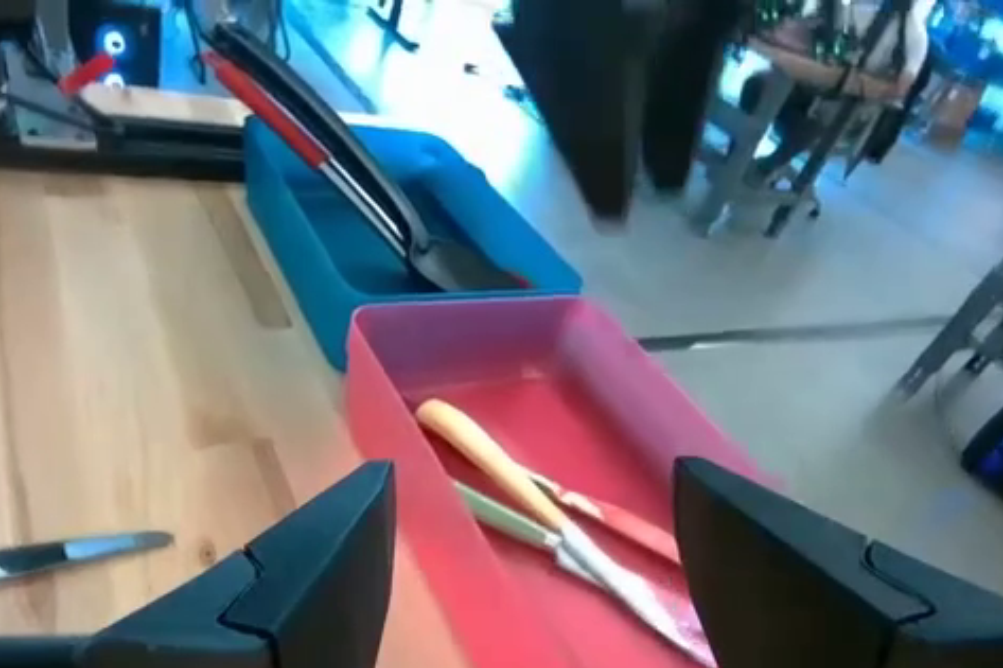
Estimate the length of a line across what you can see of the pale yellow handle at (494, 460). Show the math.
Actual size ≈ 10.8 cm
Opposite edges: (424, 403), (567, 521)
Apparent size = √((567 − 424)² + (521 − 403)²) = 185 px
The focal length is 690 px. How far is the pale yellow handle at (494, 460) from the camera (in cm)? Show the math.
Depth = focal length × actual size ÷ apparent size = 690 × 10.8 ÷ 185 = 40.3 cm
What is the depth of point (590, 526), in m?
0.402
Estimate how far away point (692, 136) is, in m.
0.252
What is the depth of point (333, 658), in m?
0.073
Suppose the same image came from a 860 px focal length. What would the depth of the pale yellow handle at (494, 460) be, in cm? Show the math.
Depth = focal length × actual size ÷ apparent size = 860 × 10.8 ÷ 185 = 50.2 cm
